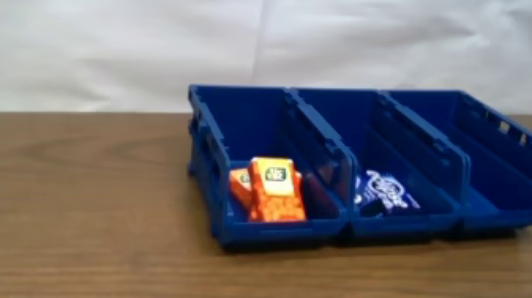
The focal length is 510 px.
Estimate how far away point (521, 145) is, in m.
0.458
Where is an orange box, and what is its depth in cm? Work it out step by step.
Location: (277, 180)
Opposite edges: (251, 189), (300, 189)
Size in pixels = 300 - 251 = 49 px
Real size ~ 4.0 cm
Depth = focal length * real size / size in pixels = 510 * 4.0 / 49 = 41.6 cm
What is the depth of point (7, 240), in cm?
39.3
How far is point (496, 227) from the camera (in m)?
0.439
